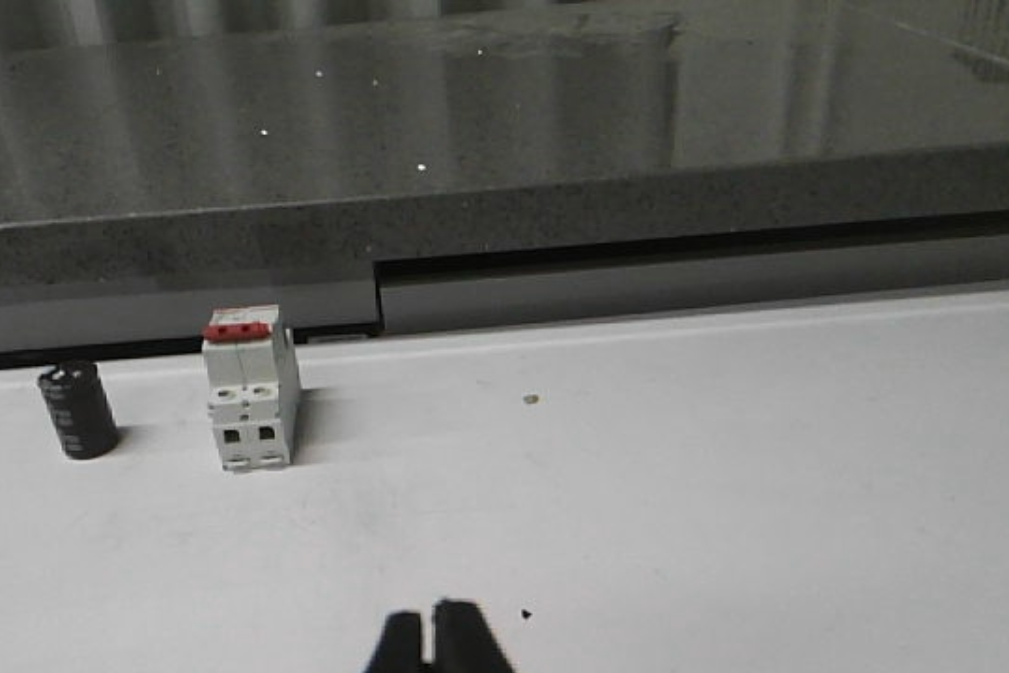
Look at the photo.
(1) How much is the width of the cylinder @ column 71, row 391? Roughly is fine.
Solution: Roughly 1 inch.
